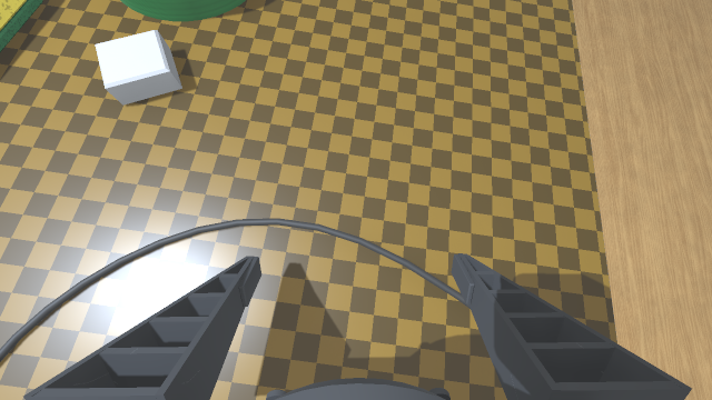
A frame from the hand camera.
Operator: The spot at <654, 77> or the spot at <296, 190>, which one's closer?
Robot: The spot at <296, 190> sits closer.
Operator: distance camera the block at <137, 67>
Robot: Around 171 millimetres.
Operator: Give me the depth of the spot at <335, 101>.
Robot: Maybe 195 millimetres.
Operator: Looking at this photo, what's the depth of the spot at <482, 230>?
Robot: I'd estimate 174 millimetres.
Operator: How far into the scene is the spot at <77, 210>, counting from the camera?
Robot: About 162 millimetres from the camera.
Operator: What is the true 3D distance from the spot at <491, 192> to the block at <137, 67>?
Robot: Estimated: 220 millimetres.
